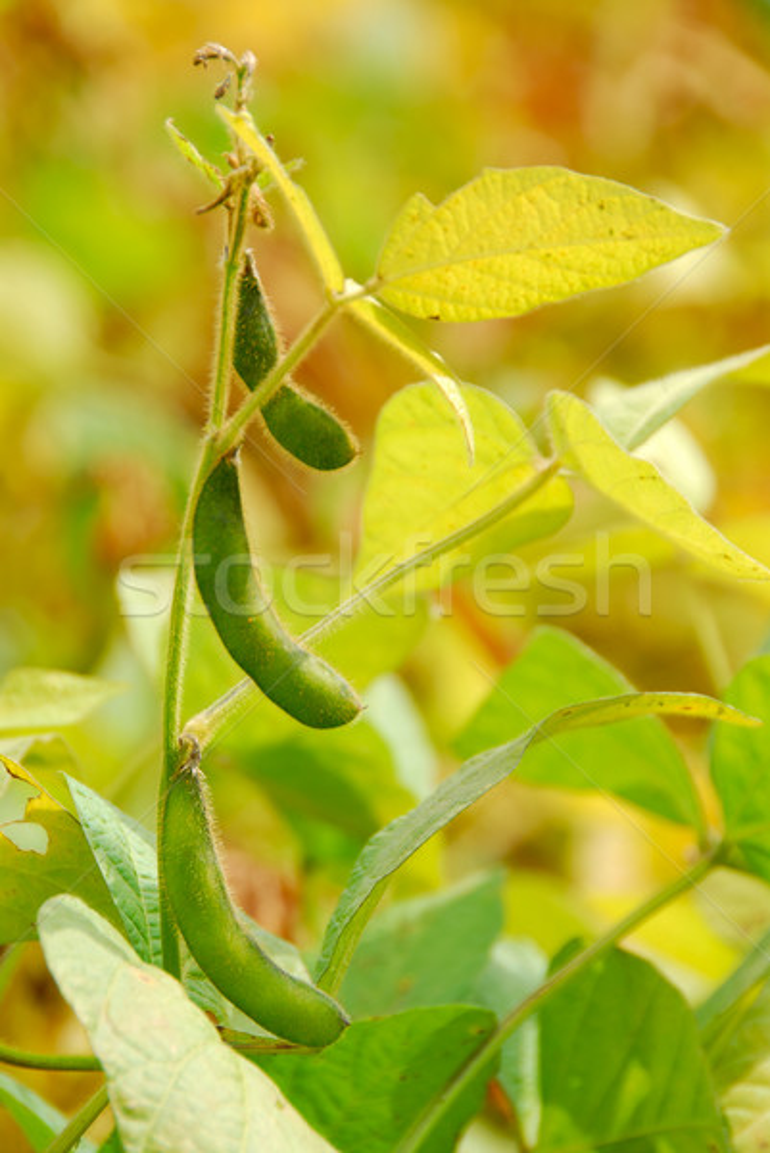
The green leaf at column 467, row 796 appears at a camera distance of 290 mm.
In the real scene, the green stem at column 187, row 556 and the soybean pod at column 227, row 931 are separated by 54 mm, point to point.
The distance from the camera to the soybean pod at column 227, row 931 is 287 mm.
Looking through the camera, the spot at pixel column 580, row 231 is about 291 mm away.
